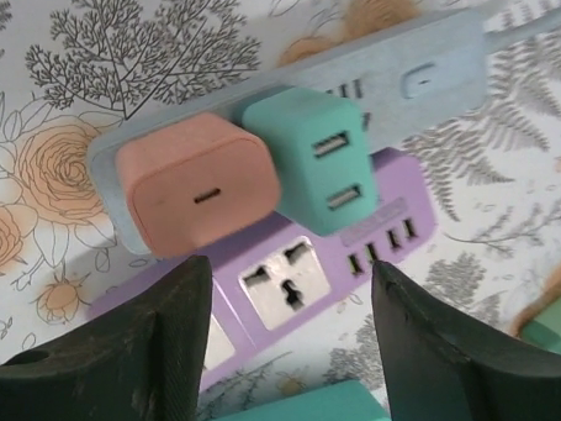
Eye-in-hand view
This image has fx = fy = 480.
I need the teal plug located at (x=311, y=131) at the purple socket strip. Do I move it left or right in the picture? Right
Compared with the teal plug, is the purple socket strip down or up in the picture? Down
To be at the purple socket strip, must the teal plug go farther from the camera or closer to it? Farther
